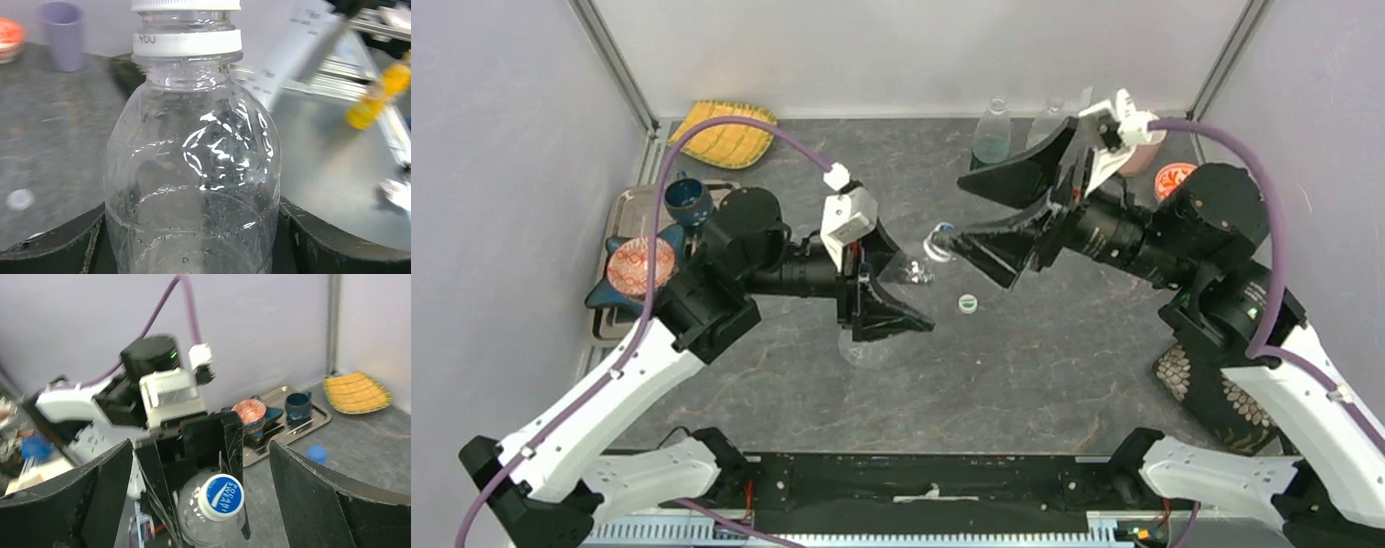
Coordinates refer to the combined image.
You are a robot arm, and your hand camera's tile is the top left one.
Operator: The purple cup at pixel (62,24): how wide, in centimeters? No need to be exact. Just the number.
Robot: 8
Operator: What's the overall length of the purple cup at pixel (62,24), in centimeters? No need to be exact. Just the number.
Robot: 14
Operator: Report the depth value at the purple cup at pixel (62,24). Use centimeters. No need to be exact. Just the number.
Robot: 56
